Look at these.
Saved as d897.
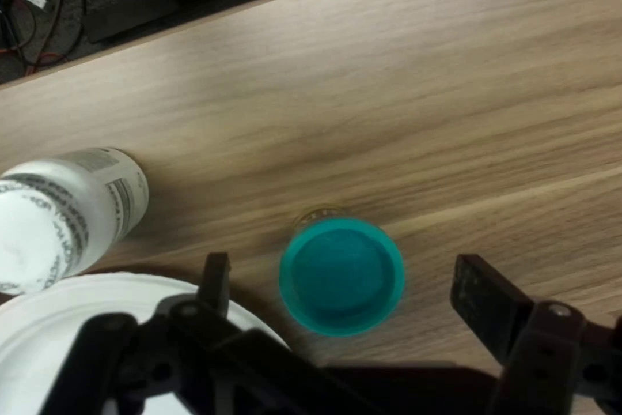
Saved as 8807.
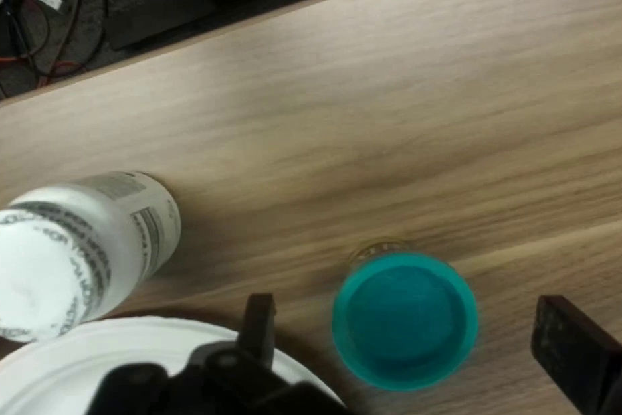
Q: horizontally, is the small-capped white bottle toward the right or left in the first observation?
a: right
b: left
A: b: left
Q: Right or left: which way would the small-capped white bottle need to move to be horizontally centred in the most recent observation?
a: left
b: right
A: b: right
